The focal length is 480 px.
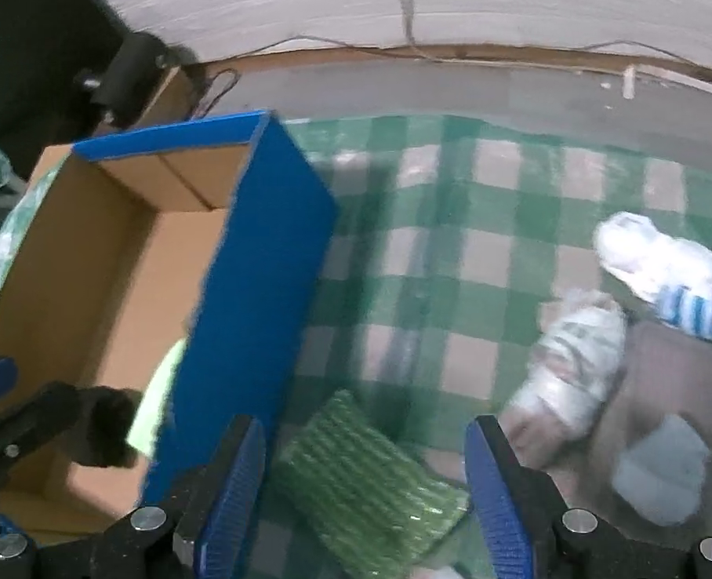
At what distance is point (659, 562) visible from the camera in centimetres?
6.3

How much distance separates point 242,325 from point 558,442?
0.181 meters

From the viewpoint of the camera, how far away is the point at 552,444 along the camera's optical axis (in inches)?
8.68

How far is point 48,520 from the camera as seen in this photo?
28.8 cm

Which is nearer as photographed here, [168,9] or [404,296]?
[404,296]

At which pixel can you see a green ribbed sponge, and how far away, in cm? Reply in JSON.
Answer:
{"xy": [368, 496], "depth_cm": 25.2}

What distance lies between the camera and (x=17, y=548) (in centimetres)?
6.1

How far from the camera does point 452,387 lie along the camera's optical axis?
275 mm

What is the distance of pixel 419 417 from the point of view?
27.2cm

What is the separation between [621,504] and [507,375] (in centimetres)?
10.3

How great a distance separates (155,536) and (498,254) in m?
0.269

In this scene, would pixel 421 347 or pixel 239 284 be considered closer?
pixel 239 284

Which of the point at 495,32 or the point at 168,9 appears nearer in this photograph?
the point at 495,32

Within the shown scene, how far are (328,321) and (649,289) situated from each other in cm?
21.0

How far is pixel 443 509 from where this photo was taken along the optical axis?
0.240m

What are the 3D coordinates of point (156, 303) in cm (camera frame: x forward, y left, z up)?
(40.1, 17.5, -1.1)

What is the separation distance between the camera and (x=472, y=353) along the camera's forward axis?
0.281 meters

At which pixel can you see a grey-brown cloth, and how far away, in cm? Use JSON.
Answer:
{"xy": [682, 394], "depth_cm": 22.6}

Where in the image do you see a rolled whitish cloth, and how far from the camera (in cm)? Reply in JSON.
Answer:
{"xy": [572, 379], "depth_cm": 22.2}

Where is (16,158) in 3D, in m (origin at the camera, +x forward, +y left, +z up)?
(0.837, 0.736, 0.289)
